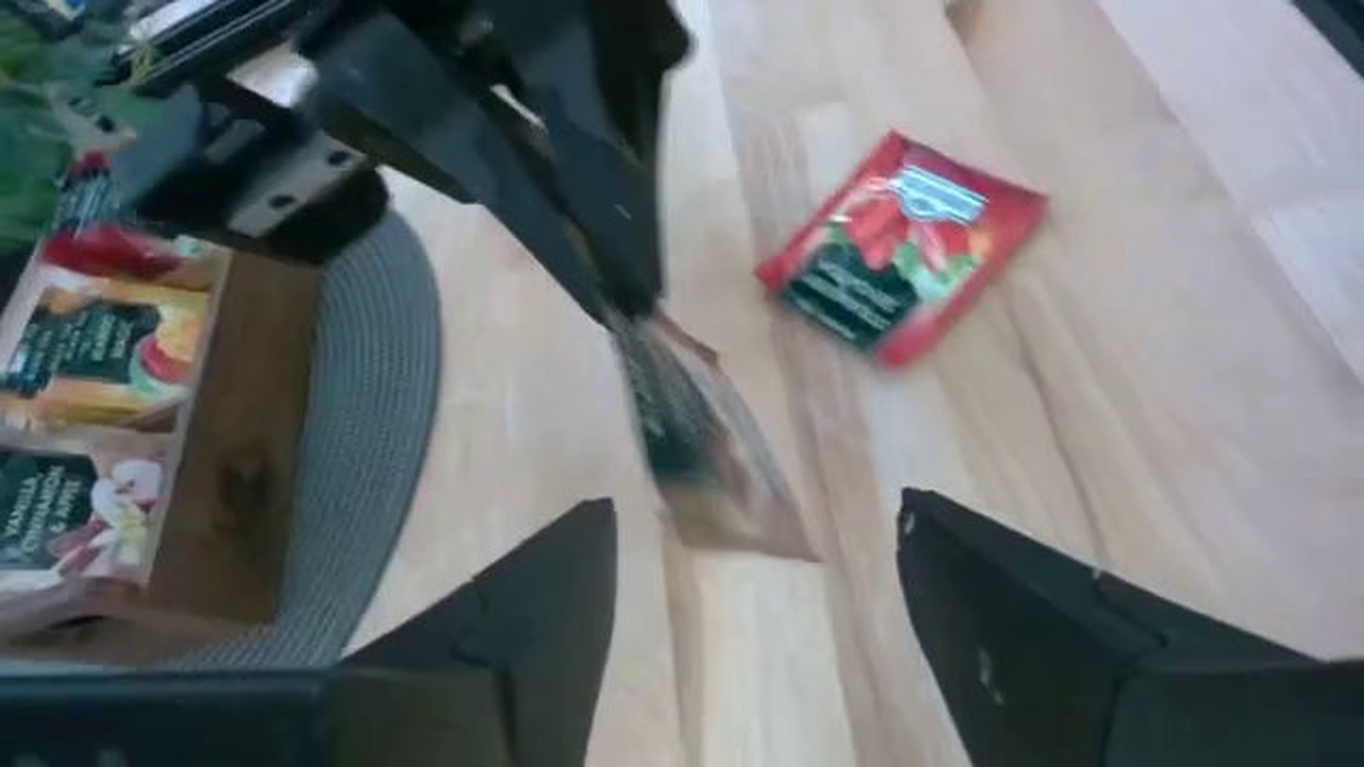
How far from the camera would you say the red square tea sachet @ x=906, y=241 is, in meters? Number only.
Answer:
0.230
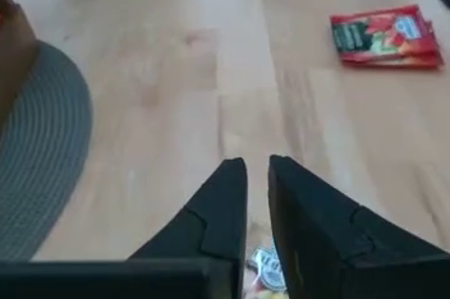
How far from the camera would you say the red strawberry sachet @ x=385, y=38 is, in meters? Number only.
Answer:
0.335
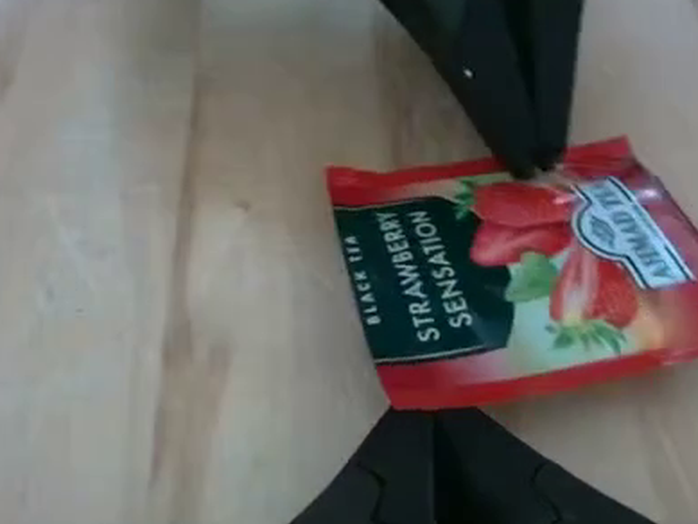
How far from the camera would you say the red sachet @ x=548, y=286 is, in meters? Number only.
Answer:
0.111
